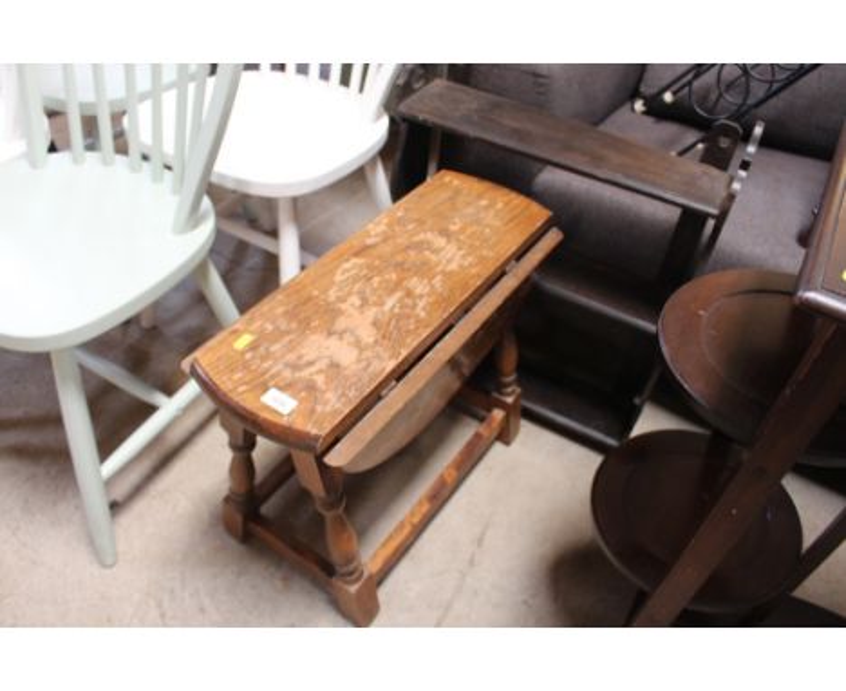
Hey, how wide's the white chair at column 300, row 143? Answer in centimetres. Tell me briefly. Looks like 40 centimetres.
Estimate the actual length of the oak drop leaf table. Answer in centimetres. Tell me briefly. About 59 centimetres.
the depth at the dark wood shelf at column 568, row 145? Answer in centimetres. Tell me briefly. Depth: 138 centimetres.
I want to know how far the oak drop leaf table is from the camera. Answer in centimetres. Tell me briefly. 114 centimetres from the camera.
